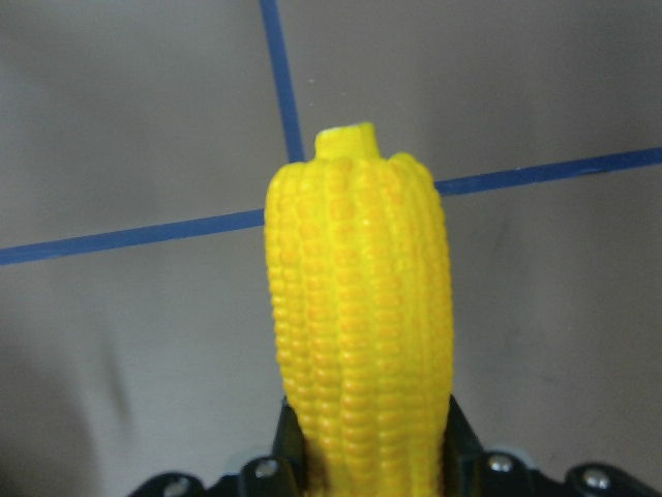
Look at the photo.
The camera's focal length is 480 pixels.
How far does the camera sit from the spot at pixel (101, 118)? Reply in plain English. From where the picture was taken, the spot at pixel (101, 118) is about 276 mm away.
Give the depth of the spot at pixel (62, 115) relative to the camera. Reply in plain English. By my estimate, the spot at pixel (62, 115) is 276 mm from the camera.
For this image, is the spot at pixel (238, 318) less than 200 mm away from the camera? nope
